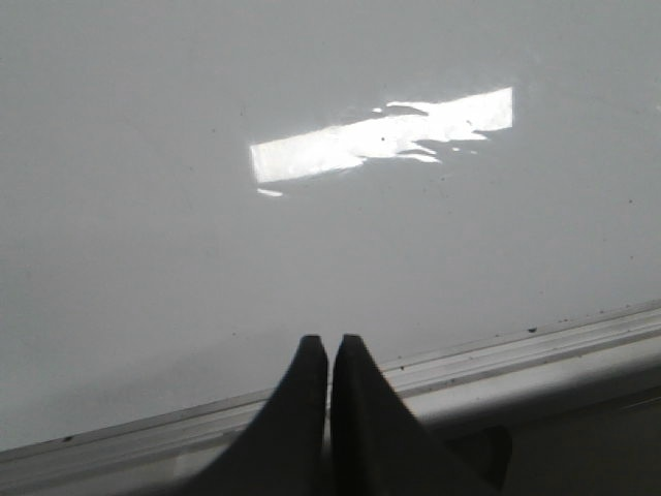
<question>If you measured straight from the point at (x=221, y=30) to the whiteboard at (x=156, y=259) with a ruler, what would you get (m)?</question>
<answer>~0.079 metres</answer>
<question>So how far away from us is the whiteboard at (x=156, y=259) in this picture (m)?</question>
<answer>~0.158 metres</answer>
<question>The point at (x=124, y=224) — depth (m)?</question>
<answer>~0.158 metres</answer>
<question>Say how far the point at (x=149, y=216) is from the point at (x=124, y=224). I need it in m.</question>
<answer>~0.008 metres</answer>
